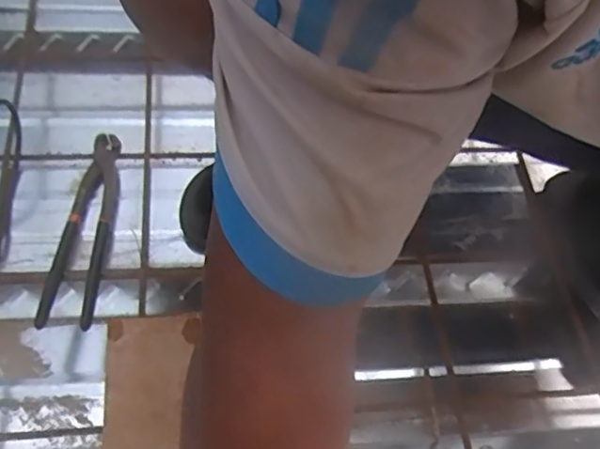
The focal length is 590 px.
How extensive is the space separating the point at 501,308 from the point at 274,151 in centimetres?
51.9

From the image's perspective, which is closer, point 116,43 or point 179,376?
point 179,376

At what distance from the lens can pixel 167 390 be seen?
0.476 metres

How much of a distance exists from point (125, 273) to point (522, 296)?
43.6 cm

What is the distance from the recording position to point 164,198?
2.084ft

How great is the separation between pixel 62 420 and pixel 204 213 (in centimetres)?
24.0

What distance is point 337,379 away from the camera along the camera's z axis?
0.925 feet

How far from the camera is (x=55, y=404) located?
559mm

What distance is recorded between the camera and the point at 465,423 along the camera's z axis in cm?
58.1

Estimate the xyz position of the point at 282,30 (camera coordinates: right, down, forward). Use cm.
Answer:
(-0.6, -6.3, 19.0)

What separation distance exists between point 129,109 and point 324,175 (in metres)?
0.589

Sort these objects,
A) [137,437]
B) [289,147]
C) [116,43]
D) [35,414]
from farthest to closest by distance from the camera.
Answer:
[116,43]
[35,414]
[137,437]
[289,147]

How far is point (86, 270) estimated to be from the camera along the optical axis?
59.4cm

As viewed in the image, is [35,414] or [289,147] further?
[35,414]

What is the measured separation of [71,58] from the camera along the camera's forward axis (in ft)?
2.418

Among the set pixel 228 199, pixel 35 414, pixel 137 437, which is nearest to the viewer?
pixel 228 199

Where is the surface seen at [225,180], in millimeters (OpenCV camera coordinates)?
(-32, -19, 254)

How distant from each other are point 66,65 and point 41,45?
39mm

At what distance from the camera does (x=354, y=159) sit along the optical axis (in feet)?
0.687

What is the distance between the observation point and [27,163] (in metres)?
0.632

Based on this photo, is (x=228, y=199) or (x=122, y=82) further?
(x=122, y=82)

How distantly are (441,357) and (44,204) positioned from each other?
0.455 m

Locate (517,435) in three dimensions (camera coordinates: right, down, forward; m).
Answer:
(0.216, 0.209, 0.580)
